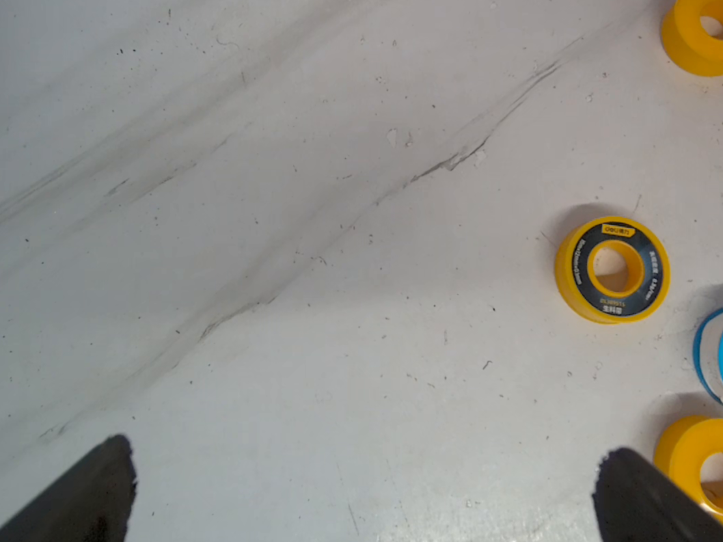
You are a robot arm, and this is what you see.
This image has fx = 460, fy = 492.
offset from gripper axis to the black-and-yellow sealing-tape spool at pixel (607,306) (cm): right by 12.0, down by 6.4
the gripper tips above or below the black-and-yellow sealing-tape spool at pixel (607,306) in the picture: below
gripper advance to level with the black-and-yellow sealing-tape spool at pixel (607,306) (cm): 13.5
